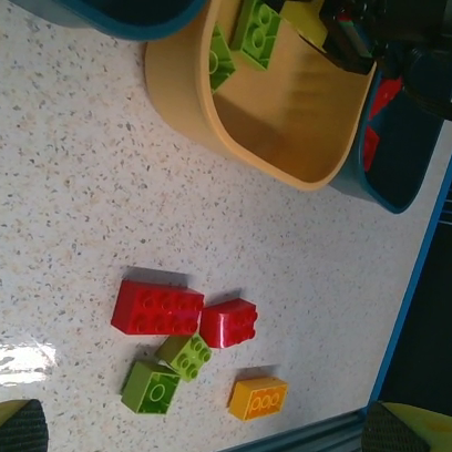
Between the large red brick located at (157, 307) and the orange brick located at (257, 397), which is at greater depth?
orange brick
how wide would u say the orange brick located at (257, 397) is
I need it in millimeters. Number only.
39
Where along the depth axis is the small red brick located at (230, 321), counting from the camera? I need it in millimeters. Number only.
351
